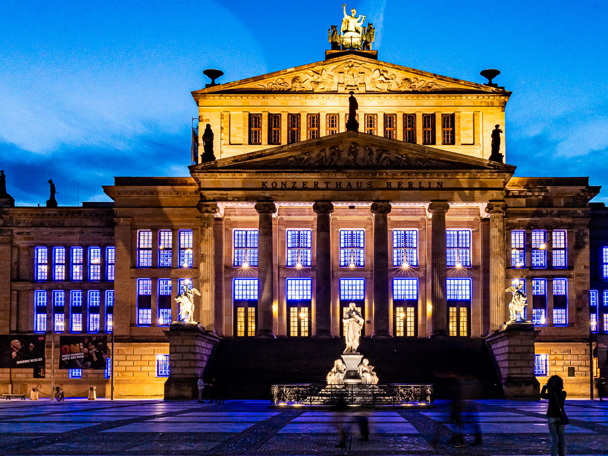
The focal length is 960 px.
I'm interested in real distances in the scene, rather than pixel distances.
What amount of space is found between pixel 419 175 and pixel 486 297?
34.4ft

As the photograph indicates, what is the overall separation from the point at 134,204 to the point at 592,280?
37.1 m

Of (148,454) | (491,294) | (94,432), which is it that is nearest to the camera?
(148,454)

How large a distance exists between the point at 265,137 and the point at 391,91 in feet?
34.2

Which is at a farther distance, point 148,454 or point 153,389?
point 153,389

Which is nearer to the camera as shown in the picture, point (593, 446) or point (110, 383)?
point (593, 446)

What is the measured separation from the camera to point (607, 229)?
77.5 metres

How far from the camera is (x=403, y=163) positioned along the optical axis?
68.2 meters

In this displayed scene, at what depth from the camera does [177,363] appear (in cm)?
5716

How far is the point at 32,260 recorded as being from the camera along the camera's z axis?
79420 mm

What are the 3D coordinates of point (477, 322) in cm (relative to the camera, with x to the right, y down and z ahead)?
(1318, 717, 7271)

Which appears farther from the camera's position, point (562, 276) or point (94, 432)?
point (562, 276)

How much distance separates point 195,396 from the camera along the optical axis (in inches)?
2238

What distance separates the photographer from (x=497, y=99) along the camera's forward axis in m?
74.6

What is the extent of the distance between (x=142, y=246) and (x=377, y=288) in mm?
19871

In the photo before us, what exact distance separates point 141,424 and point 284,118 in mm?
46280

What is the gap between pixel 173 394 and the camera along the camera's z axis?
186ft

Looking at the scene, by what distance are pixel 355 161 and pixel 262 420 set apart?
37163mm

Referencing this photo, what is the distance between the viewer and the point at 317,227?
7010 centimetres

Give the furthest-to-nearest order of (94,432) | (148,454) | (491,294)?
(491,294) > (94,432) > (148,454)

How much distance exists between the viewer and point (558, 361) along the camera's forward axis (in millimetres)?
72643

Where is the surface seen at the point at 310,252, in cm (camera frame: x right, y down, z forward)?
(53, 190, 7398)

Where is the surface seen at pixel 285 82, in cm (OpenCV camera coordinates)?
(-141, -1137, 7531)
